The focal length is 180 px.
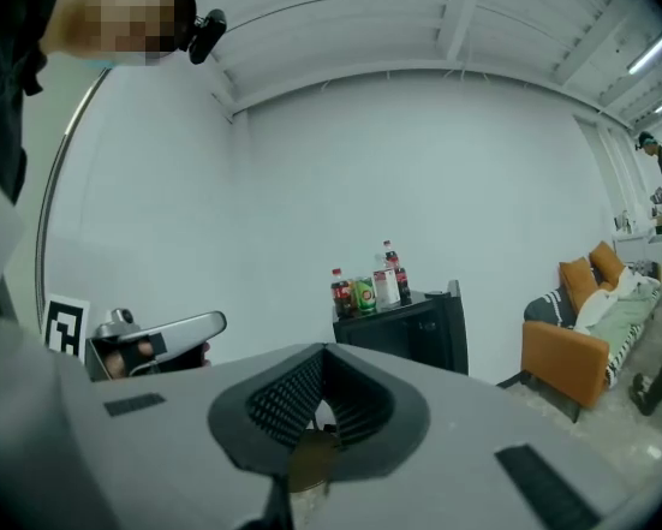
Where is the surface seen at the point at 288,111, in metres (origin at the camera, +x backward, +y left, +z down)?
(-1.199, 0.354, -1.278)

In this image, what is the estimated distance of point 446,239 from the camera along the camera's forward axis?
1016 millimetres

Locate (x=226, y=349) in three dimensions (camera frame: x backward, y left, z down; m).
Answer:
(-0.820, 0.539, 0.440)

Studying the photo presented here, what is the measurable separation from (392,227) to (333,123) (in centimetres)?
91.4

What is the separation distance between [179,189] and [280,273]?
760 millimetres

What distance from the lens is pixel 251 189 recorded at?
1.20 meters

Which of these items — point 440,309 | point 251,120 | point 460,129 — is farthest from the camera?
point 251,120

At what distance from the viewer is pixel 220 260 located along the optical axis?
937 mm

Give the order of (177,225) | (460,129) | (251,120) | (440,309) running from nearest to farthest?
1. (440,309)
2. (177,225)
3. (460,129)
4. (251,120)

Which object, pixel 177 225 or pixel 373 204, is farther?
pixel 373 204

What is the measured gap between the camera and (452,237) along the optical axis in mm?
1010

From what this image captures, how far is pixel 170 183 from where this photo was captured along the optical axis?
64.5cm

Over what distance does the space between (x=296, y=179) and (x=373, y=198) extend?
54.5 cm

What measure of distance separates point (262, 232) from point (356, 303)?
0.88m

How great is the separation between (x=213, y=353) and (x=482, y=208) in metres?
1.79

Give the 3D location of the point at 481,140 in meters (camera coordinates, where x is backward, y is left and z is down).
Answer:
(-0.965, -1.162, -0.950)

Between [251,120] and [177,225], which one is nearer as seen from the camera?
[177,225]

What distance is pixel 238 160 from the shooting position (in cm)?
117.9

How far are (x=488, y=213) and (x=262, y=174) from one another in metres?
1.63

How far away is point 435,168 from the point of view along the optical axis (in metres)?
1.03

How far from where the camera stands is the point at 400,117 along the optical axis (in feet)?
3.49

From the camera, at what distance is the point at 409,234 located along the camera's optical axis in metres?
1.05
